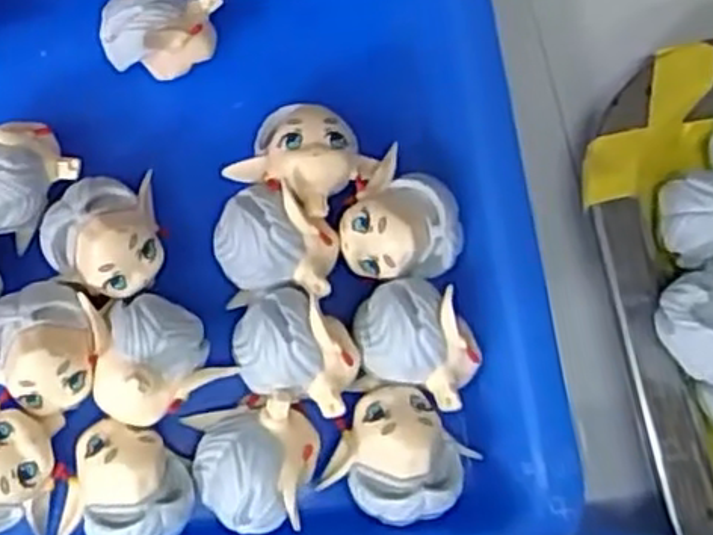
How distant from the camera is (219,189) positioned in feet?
0.717

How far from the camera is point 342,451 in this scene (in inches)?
8.36

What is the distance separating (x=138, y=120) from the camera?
21.7 centimetres

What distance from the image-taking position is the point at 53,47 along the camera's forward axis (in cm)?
21.8

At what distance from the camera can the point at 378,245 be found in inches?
8.24

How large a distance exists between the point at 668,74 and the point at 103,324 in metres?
0.151

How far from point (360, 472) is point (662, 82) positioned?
4.75 inches

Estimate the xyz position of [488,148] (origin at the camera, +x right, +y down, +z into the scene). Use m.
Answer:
(0.030, -0.028, 0.216)

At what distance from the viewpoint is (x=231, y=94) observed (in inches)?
8.88

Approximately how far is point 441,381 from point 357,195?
4.6 cm

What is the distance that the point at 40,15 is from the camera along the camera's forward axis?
0.219m

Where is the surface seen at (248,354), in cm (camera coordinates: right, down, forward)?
(-2.5, 1.9, 20.3)

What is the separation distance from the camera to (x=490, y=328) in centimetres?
21.5

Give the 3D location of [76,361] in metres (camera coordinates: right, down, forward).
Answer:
(-0.061, 0.021, 0.193)

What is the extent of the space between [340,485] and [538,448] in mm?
44

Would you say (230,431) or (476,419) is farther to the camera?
(476,419)

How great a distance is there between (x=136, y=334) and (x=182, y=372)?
13mm

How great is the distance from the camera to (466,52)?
218 millimetres
